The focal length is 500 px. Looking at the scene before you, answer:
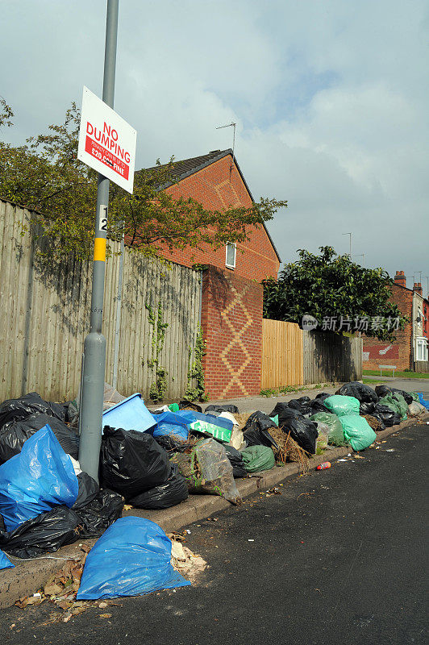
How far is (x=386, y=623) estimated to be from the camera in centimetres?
273

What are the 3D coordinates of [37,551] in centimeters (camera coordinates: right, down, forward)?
(-117, 151, 329)

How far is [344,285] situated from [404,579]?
14.9m

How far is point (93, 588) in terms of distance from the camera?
295 cm

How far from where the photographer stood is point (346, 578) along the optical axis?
331 cm

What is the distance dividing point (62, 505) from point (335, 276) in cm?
1570

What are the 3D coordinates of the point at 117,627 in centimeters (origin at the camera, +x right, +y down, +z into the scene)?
(-52, 163, 267)

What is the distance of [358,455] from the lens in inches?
302

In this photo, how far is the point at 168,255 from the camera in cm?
1552

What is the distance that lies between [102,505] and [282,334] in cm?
1188

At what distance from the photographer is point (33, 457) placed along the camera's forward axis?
3.61 m

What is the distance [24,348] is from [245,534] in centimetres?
412

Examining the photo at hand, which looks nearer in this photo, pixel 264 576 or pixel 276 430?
pixel 264 576

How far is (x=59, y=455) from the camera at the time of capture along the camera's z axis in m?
3.72

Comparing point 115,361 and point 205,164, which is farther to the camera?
point 205,164

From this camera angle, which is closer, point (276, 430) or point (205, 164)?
point (276, 430)

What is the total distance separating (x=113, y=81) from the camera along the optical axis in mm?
4531

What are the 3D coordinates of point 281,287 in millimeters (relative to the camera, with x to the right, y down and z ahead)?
(2457, -1295, 18438)

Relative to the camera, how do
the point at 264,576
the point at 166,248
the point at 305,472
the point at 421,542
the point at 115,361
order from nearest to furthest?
the point at 264,576, the point at 421,542, the point at 305,472, the point at 115,361, the point at 166,248

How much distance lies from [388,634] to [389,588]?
1.86ft

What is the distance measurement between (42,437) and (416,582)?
110 inches

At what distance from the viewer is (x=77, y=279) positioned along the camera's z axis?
7648 mm

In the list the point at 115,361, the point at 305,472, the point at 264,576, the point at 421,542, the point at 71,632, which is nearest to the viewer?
the point at 71,632
